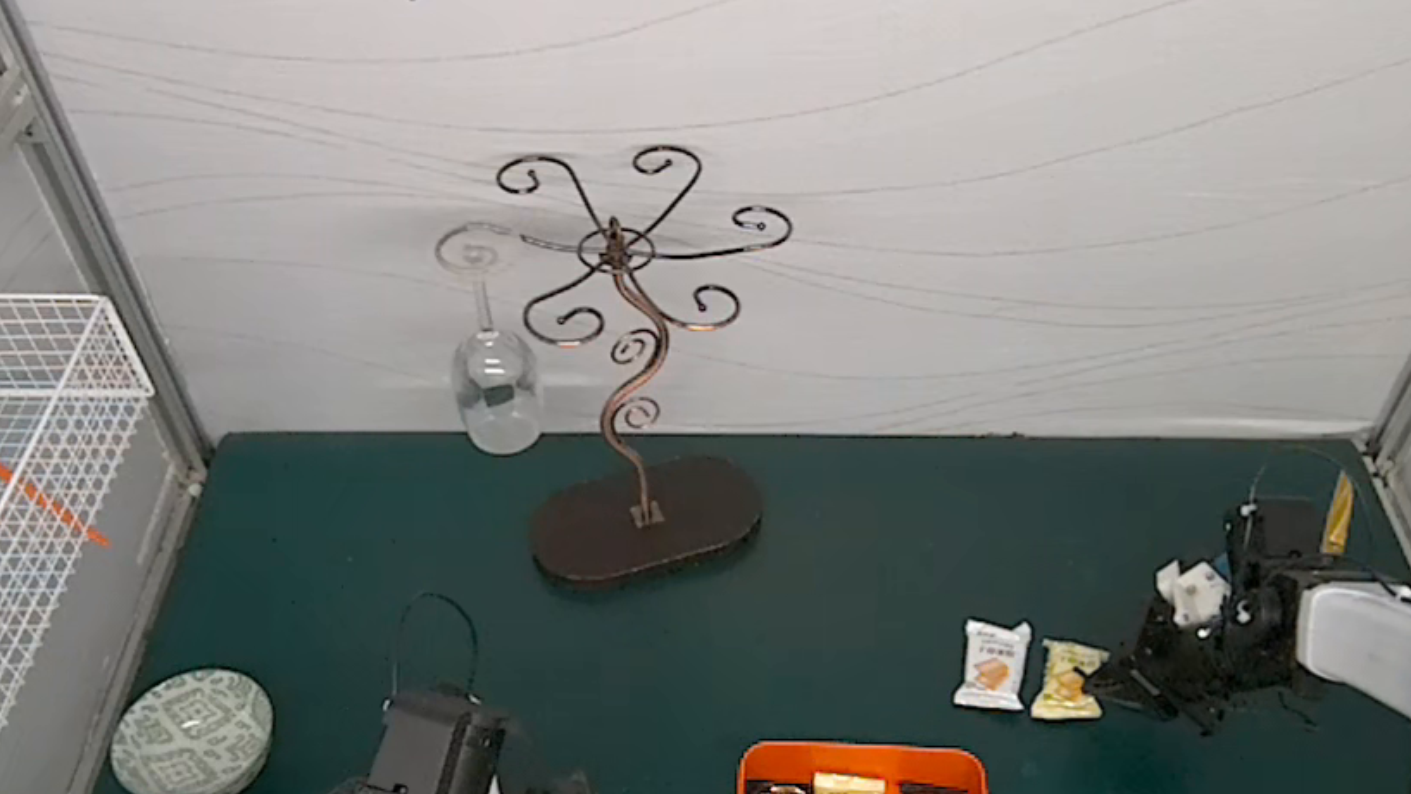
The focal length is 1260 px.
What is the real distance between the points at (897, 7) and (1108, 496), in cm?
48.8
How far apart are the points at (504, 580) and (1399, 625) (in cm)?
73.7
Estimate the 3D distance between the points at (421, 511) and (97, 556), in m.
0.441
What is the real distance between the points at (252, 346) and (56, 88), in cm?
26.5
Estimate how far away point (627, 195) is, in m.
0.971
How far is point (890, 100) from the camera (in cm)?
100.6
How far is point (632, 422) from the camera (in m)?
1.060
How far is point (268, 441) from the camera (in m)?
1.252
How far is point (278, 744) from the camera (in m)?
0.997
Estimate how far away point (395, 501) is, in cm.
118.8
